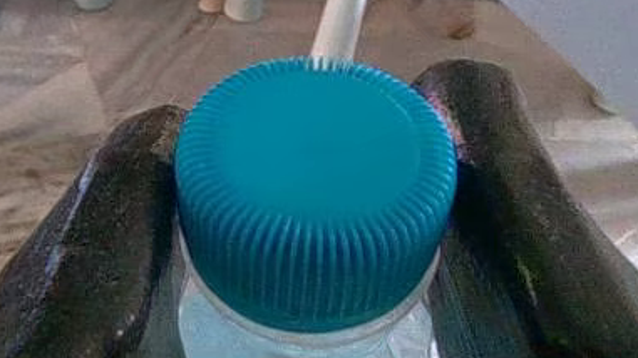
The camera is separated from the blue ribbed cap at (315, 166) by 7.1 centimeters.
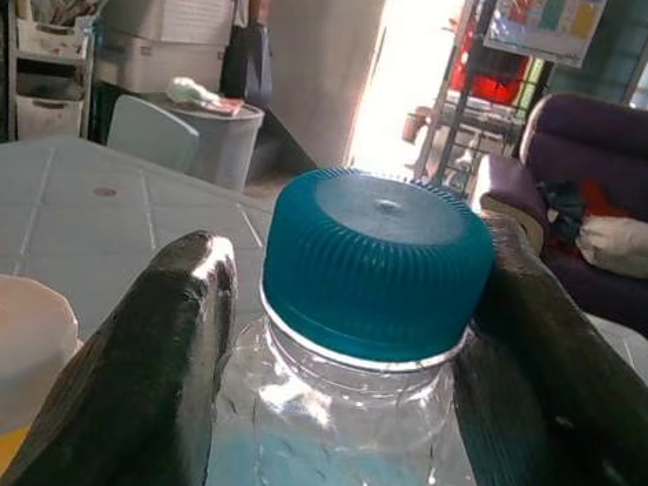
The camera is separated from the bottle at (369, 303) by 6.9 centimeters.
